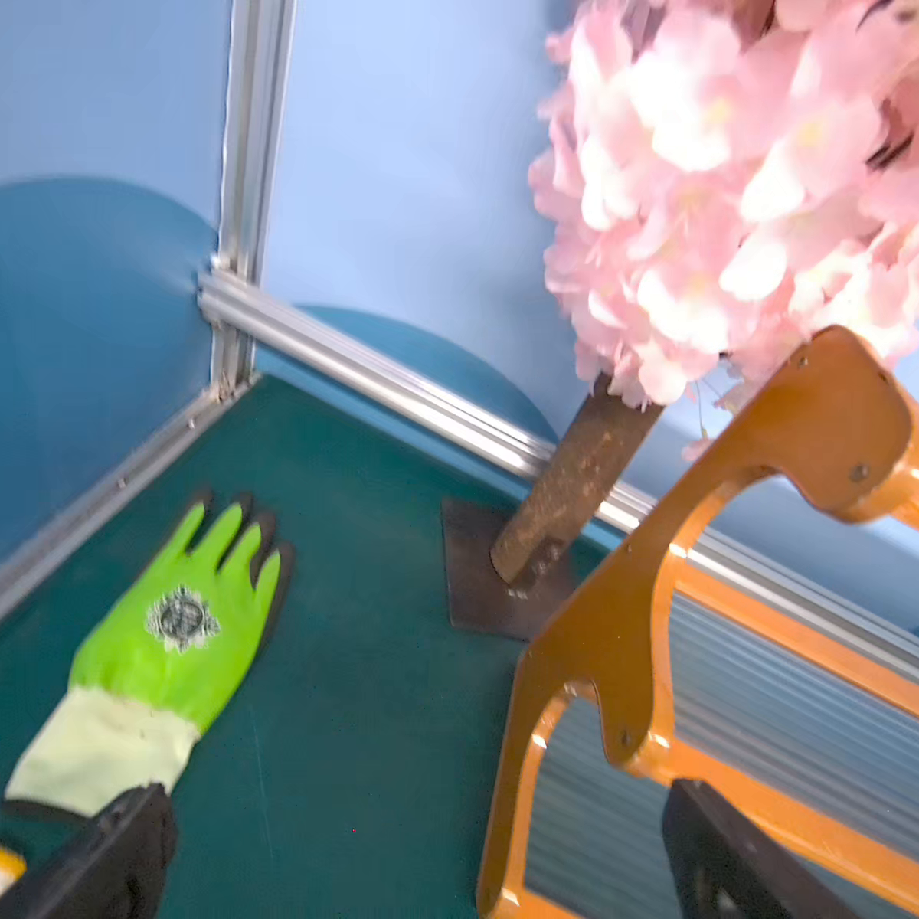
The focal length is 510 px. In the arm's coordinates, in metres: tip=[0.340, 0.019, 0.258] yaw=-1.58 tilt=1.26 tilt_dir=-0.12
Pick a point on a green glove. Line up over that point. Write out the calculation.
Green glove: at (161, 665)
Spot straight below the gripper: below the picture
Error right in the picture: about -0.083 m
Error up in the picture: about 0.112 m
Picture right, in the arm's axes = (cos(yaw), sin(yaw)) = (cos(-1.58), sin(-1.58)) = (-0.009, -1.000)
Picture up, in the arm's axes = (-sin(yaw), cos(yaw)) = (1.000, -0.009)
Move = error right * picture right + error up * picture up = -0.083 * (-0.009, -1.000) + 0.112 * (1.000, -0.009) = (0.113, 0.082) m
Goal = tip + move = (0.340, 0.019) + (0.113, 0.082) = (0.453, 0.101) m
Distance to move = sqrt(0.113^2 + 0.082^2) = 0.140 m
Lined up already (within 0.02 m)? 0.140 >= 0.02, so no
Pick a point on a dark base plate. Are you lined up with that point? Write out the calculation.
Dark base plate: at (493, 607)
Spot straight below the gripper: below the picture
Error right in the picture: about 0.148 m
Error up in the picture: about 0.200 m
Picture right, in the arm's axes = (cos(yaw), sin(yaw)) = (cos(-1.58), sin(-1.58)) = (-0.009, -1.000)
Picture up, in the arm's axes = (-sin(yaw), cos(yaw)) = (1.000, -0.009)
Move = error right * picture right + error up * picture up = 0.148 * (-0.009, -1.000) + 0.200 * (1.000, -0.009) = (0.199, -0.150) m
Goal = tip + move = (0.340, 0.019) + (0.199, -0.150) = (0.539, -0.131) m
Distance to move = sqrt(0.199^2 + (-0.150)^2) = 0.249 m
Lined up (within 0.02 m)? 0.249 >= 0.02, so no
